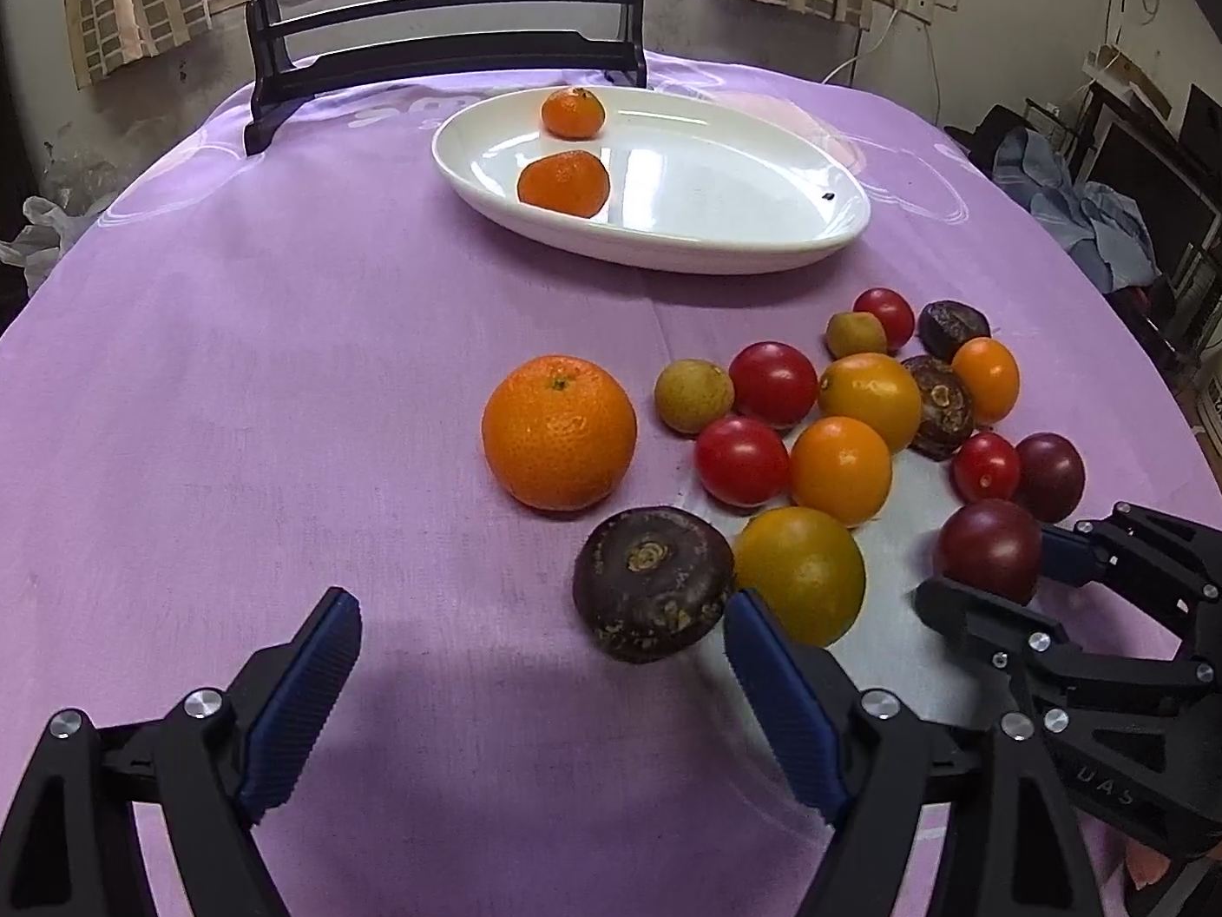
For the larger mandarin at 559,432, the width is 4.3 cm.
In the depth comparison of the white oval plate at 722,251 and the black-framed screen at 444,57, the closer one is the white oval plate.
